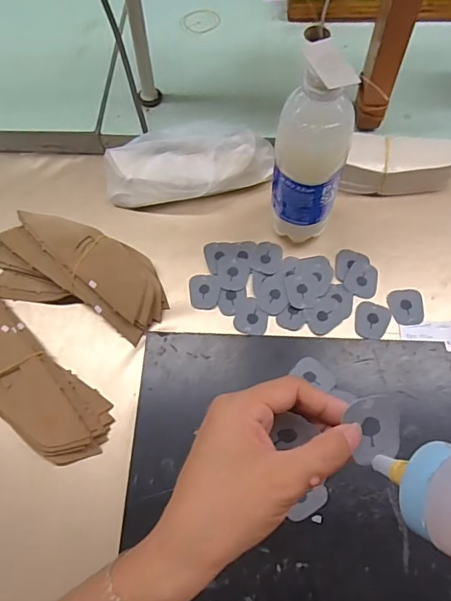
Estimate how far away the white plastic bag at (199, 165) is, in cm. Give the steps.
Edges: (106, 175), (272, 147)
Real size ≈ 19.1 cm
Size in the image = sqrt((272 - 106)^2 + (175 - 147)^2) = 168 px
Focal length ≈ 460 px
Distance from the camera = focal length * real size / size in the image = 460 * 19.1 / 168 = 52.3 cm
